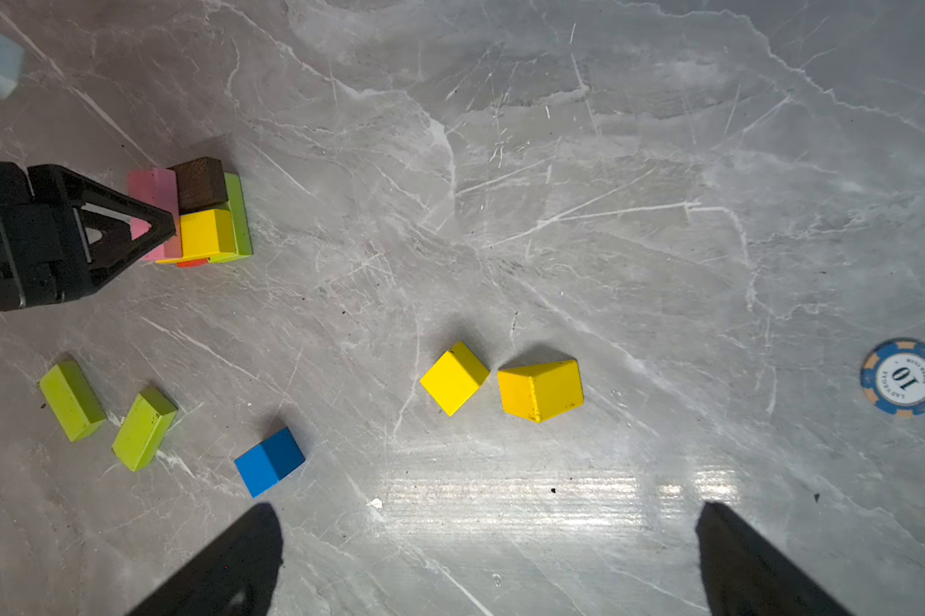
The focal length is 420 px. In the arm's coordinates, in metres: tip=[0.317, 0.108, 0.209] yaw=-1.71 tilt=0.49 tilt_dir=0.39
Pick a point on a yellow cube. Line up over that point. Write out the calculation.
Yellow cube: at (457, 375)
Where the gripper would land: (558, 348)
Offset right in the picture ≈ -0.061 m
Offset up in the picture ≈ -0.013 m
Picture right, in the arm's axes = (cos(yaw), sin(yaw)) = (cos(-1.71), sin(-1.71)) = (-0.139, -0.990)
Picture up, in the arm's axes = (-sin(yaw), cos(yaw)) = (0.990, -0.139)
Move = offset right × picture right + offset up × picture up = -0.061 × (-0.139, -0.990) + (-0.013) × (0.990, -0.139) = (-0.004, 0.062) m
Target = tip + move = (0.317, 0.108) + (-0.004, 0.062) = (0.313, 0.170) m
Length of the move = √((-0.004)² + 0.062²) = 0.062 m
Already lined up (within 0.02 m)? 0.062 ≥ 0.02, so no
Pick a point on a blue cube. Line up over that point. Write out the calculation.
Blue cube: at (263, 466)
Where the gripper would land: (558, 348)
Offset right in the picture ≈ -0.209 m
Offset up in the picture ≈ -0.085 m
Picture right, in the arm's axes = (cos(yaw), sin(yaw)) = (cos(-1.71), sin(-1.71)) = (-0.139, -0.990)
Picture up, in the arm's axes = (-sin(yaw), cos(yaw)) = (0.990, -0.139)
Move = offset right × picture right + offset up × picture up = -0.209 × (-0.139, -0.990) + (-0.085) × (0.990, -0.139) = (-0.055, 0.219) m
Target = tip + move = (0.317, 0.108) + (-0.055, 0.219) = (0.262, 0.327) m
Length of the move = √((-0.055)² + 0.219²) = 0.226 m
Already lined up (within 0.02 m)? 0.226 ≥ 0.02, so no
